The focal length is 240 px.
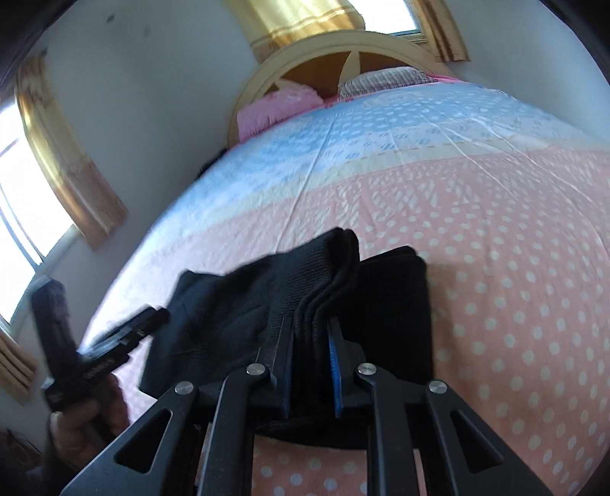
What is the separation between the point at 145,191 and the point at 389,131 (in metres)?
1.81

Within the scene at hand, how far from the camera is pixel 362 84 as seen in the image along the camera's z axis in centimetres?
111.0

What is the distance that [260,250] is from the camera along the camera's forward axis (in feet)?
1.10

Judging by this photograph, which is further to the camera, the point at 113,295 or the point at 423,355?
the point at 113,295

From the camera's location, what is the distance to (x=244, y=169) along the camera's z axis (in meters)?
0.76

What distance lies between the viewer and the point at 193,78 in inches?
54.51

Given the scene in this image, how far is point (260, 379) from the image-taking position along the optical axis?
72mm

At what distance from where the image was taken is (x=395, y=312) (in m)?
0.14

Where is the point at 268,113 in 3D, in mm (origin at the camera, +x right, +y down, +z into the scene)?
(-246, -918, 1218)

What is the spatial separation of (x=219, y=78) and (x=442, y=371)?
2216 mm

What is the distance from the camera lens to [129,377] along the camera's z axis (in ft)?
0.84

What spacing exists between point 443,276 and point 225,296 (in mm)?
188

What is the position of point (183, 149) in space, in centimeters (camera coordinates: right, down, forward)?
(-123.2, -112.3, 189.6)

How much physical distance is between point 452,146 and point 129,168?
6.604 ft

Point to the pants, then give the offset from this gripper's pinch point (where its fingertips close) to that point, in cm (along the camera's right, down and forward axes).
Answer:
(393, 305), offset (5.3, -0.9, 1.2)

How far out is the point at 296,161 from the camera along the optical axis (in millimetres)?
557

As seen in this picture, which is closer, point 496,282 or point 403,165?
point 496,282

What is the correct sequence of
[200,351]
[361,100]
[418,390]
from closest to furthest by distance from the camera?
[418,390] < [200,351] < [361,100]
